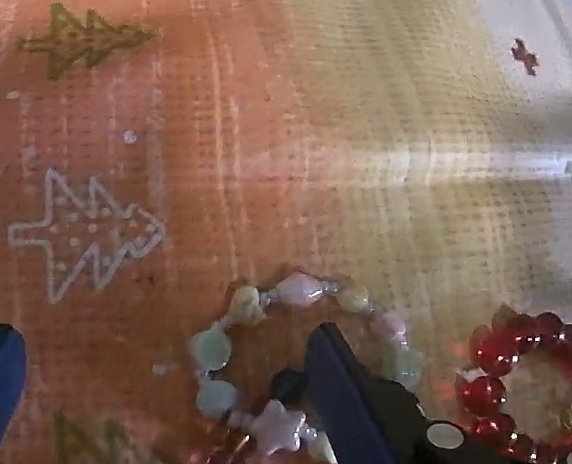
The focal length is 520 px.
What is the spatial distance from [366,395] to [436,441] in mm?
17

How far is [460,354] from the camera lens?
15.3 cm

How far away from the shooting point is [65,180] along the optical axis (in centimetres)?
13.0

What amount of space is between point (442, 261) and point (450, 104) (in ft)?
0.20

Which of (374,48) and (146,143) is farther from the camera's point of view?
(374,48)

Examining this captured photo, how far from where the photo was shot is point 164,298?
13.1cm

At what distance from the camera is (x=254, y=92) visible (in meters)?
0.16

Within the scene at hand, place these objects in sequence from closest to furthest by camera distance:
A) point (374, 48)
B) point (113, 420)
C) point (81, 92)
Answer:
1. point (113, 420)
2. point (81, 92)
3. point (374, 48)

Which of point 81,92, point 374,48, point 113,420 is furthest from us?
point 374,48

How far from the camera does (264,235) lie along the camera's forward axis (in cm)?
14.5

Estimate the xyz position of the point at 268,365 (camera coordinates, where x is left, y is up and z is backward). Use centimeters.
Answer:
(0.4, -3.6, -13.5)

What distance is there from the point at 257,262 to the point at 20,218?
6.6cm

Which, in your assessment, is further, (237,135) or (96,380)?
(237,135)

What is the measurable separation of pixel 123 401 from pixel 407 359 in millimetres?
77

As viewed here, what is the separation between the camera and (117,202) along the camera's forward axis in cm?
13.4

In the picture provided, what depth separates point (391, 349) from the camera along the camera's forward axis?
141 mm

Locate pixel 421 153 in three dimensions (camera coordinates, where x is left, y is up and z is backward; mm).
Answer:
(-47, 26, -170)

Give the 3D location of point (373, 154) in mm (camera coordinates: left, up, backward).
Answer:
(-29, 24, -164)

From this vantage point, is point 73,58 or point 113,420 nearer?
point 113,420

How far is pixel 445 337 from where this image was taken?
6.03 inches

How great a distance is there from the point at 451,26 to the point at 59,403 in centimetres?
20.2

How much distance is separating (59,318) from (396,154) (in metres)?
0.12

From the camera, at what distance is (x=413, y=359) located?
0.458 feet
